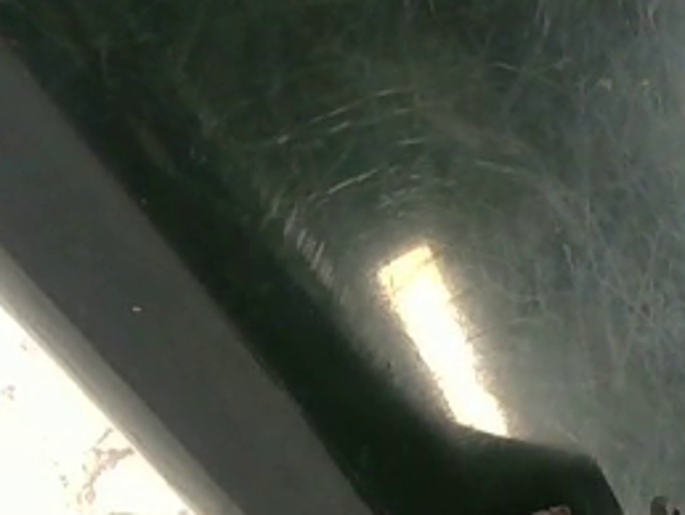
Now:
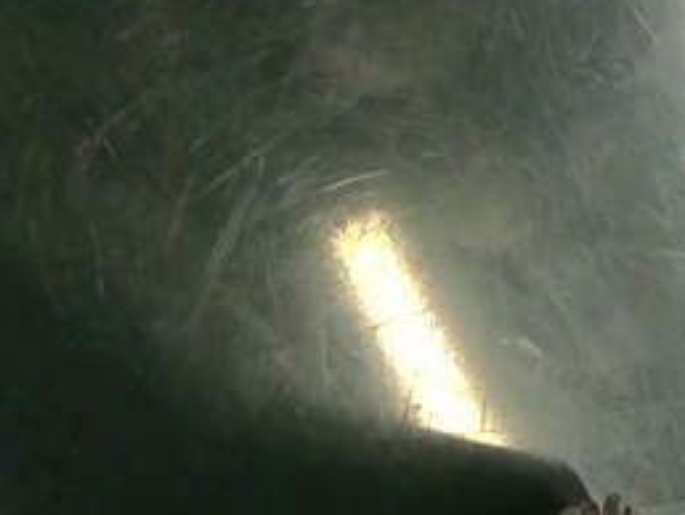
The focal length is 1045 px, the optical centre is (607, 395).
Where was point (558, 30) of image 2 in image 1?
out of view
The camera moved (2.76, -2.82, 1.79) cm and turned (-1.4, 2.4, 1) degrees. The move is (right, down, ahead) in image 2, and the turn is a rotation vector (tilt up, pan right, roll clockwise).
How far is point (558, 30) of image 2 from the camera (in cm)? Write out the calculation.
Match in image 1: out of view, so can't triangulate
Depth ≈ 14.7 cm
